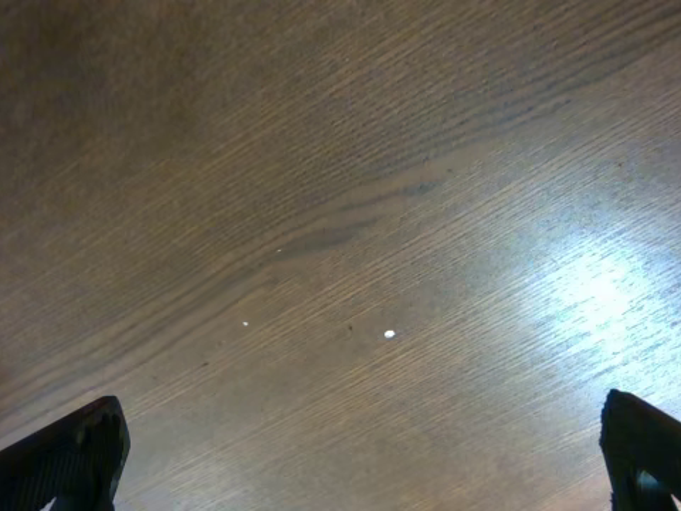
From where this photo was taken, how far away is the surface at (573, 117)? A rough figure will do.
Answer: About 0.23 m
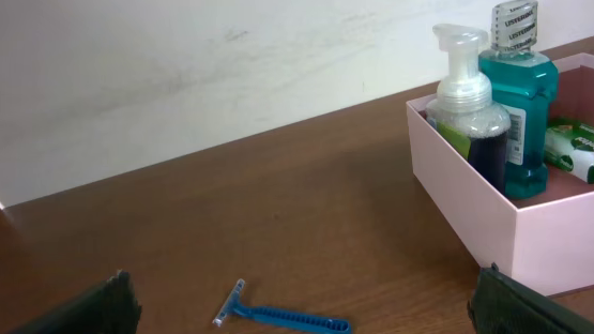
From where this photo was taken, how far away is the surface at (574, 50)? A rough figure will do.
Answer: About 0.58 m
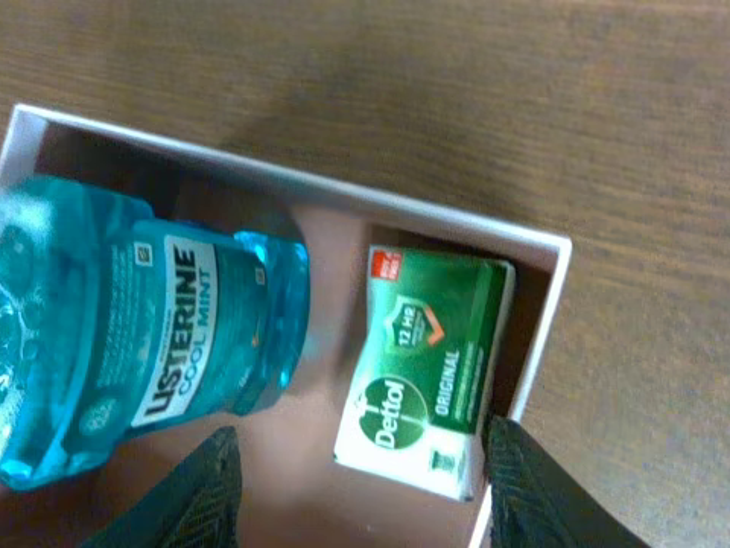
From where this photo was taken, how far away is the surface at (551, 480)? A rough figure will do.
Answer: About 0.07 m
